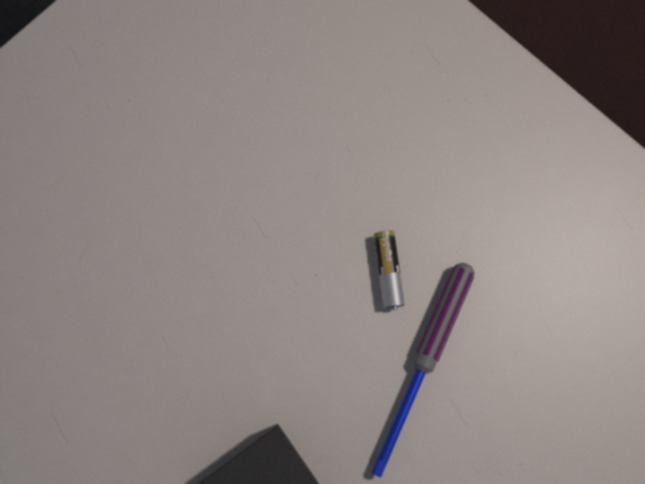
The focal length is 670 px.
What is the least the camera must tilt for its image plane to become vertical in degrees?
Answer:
78
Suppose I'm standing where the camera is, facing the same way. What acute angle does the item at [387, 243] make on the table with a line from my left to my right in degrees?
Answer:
83
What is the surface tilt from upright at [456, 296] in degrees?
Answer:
83
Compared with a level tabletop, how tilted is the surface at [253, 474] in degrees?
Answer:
0
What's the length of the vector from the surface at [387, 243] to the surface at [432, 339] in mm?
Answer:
68
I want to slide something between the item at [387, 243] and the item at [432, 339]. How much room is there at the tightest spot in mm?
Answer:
19
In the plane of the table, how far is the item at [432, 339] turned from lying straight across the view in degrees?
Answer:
65
